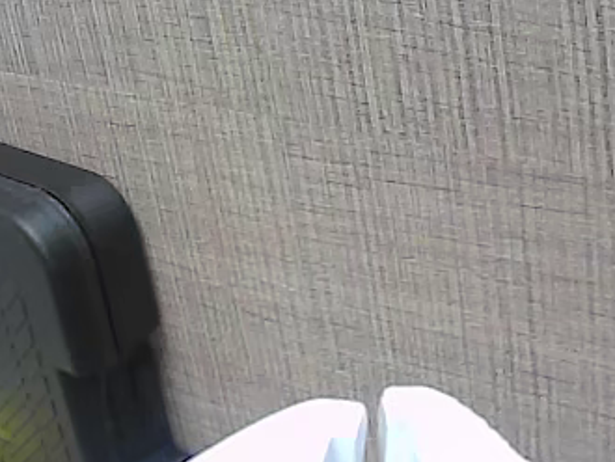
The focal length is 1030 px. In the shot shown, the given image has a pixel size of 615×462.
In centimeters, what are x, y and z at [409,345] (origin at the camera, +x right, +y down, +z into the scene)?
(1.5, 1.6, 14.6)

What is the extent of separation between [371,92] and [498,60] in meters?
0.02

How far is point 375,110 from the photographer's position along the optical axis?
0.13 meters

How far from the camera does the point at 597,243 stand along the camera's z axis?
12.1cm

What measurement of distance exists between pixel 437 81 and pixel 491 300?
3.1 centimetres

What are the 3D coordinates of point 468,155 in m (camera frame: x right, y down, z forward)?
(0.020, -0.009, 0.127)

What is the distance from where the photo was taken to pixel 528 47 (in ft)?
0.38

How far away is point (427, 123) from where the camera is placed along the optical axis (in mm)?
128

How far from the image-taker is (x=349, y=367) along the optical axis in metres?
0.15

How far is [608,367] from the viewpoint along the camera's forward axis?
0.13 m

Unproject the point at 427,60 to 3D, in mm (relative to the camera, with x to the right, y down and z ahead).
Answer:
(15, -21, 124)

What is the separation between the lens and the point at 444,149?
5.08 inches

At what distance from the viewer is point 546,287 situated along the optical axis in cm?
12.8

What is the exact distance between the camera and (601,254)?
0.12 meters
